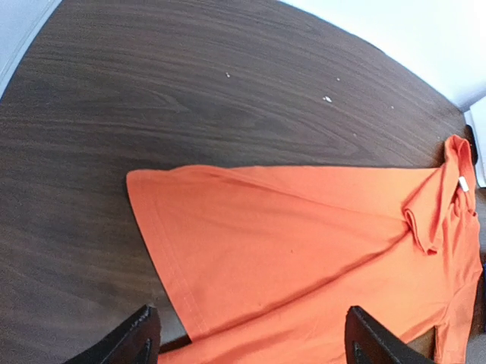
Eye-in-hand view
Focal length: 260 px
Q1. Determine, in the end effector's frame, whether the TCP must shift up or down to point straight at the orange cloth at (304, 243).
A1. down

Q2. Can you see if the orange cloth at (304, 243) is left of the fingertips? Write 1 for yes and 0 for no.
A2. 0

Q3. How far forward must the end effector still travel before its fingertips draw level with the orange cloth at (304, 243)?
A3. ~13.0 cm

